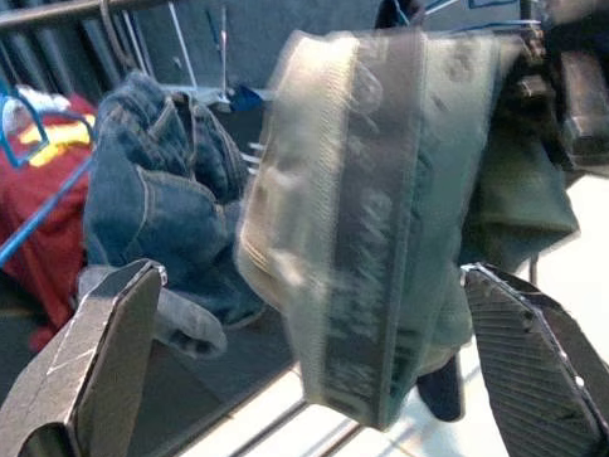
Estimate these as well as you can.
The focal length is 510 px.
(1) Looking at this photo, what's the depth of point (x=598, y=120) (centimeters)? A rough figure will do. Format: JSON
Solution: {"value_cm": 16}
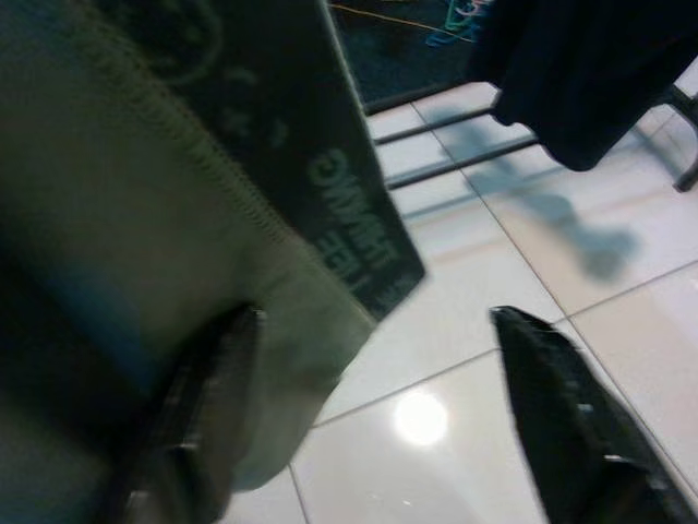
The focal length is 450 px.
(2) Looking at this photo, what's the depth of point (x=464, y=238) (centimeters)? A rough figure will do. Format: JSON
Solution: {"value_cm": 84}
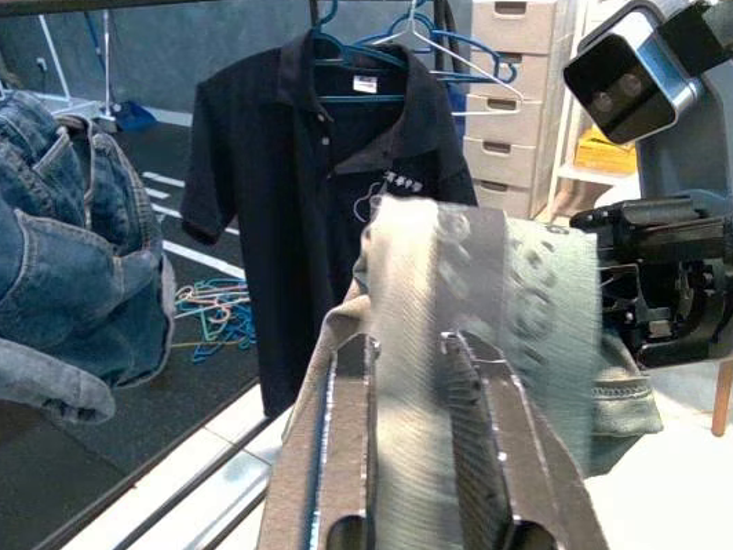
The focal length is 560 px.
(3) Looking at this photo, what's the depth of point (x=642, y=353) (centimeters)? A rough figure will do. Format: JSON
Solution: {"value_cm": 18}
